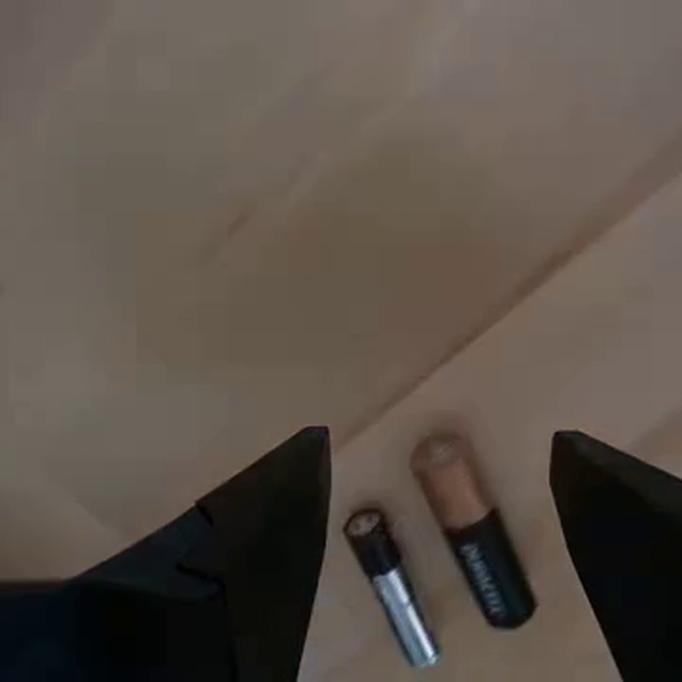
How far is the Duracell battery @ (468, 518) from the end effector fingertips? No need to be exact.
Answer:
Approx. 0.04 m
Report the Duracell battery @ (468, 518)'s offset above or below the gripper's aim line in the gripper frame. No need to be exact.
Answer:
0.03 m down
